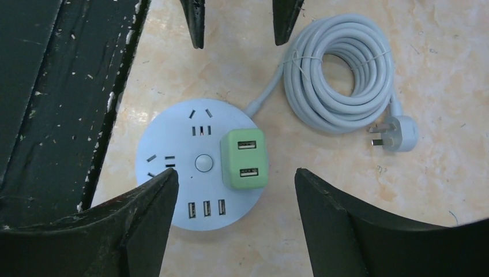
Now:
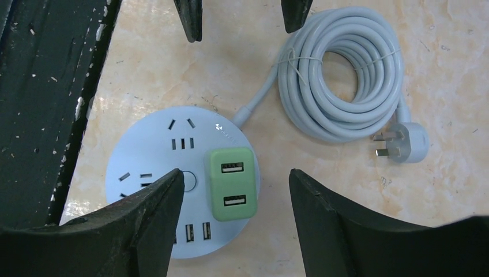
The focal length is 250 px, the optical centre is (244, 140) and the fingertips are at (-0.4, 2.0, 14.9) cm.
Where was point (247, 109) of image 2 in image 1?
[257, 102]
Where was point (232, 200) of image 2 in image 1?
[246, 173]
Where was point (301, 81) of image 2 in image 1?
[304, 77]
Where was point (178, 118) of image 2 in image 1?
[197, 108]
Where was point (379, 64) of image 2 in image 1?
[372, 64]
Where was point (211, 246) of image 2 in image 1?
[226, 220]
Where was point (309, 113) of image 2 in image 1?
[311, 106]
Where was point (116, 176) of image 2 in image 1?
[144, 158]
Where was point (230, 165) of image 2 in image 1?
[244, 143]
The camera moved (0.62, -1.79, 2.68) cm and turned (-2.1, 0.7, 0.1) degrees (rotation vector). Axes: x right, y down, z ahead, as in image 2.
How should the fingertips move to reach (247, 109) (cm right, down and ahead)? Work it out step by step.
In image 1: (257, 102)
Lens distortion: small
Without the rotation = (257, 102) rotated by (2.1, -0.7, -0.1) degrees = (254, 93)
Shift in y = 93 - 109 = -16 px
Pixels from centre = 93 - 140 = -47 px
Depth = (focal length * move down - pixels from centre * move ahead) / shift = (250 * (-1.79) - (-47) * 2.68) / (-16) = (-447.5 - (-125.96)) / (-16) = -321.54 / (-16) = 20.1 cm
Right of the camera = (x - centre x) * depth / focal length = (247 - 244) * 20.1 / 250 = 0.2 cm
Down from the camera = (y - centre y) * depth / focal length = (109 - 140) * 20.1 / 250 = -2.5 cm
From the fingertips = (right, down, depth) - fingertips = (0.2, -2.5, 20.1) - (-0.4, 2.0, 14.9) = (0.6, -4.5, 5.2) cm
Between the fingers? no
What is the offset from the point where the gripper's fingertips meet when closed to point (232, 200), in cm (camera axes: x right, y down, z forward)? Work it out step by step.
In image 1: (246, 173)
Lens distortion: small
Without the rotation = (246, 173) rotated by (2.1, -0.7, -0.1) degrees = (243, 164)
Shift in y = 164 - 200 = -36 px
Pixels from centre = 164 - 140 = 24 px
Depth = (focal length * move down - pixels from centre * move ahead) / shift = (250 * (-1.79) - 24 * 2.68) / (-36) = (-447.5 - 64.32) / (-36) = -511.82 / (-36) = 14.2 cm
Right of the camera = (x - centre x) * depth / focal length = (232 - 244) * 14.2 / 250 = -0.7 cm
Down from the camera = (y - centre y) * depth / focal length = (200 - 140) * 14.2 / 250 = 3.4 cm
From the fingertips = (right, down, depth) - fingertips = (-0.7, 3.4, 14.2) - (-0.4, 2.0, 14.9) = (-0.3, 1.4, -0.7) cm
Between the fingers? yes
